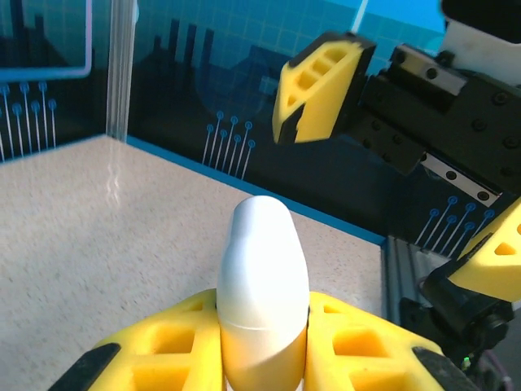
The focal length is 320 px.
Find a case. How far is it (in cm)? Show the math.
Pixel: (262, 269)
Edges: (216, 293), (309, 293)
Size in the image = 309 − 216 = 93 px
Actual size ≈ 2.1 cm
Depth = focal length × actual size / size in the image = 320 × 2.1 / 93 = 7.2 cm
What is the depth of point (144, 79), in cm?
76.9
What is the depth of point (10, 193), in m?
0.505
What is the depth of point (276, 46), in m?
0.647
